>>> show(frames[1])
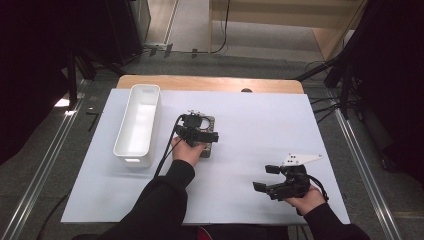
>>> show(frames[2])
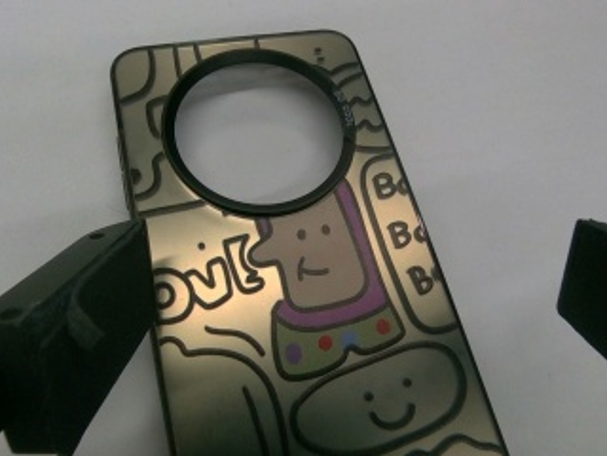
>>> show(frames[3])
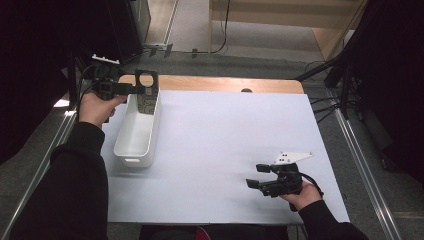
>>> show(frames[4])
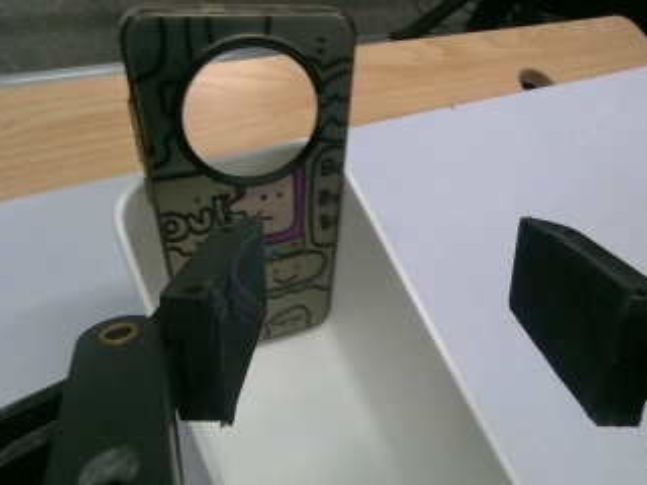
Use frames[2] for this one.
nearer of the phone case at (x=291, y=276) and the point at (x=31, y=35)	the phone case at (x=291, y=276)
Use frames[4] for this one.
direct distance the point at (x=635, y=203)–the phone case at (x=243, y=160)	373 millimeters
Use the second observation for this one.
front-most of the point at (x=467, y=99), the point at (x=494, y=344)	the point at (x=494, y=344)
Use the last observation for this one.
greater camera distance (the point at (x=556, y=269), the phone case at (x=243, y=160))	the phone case at (x=243, y=160)
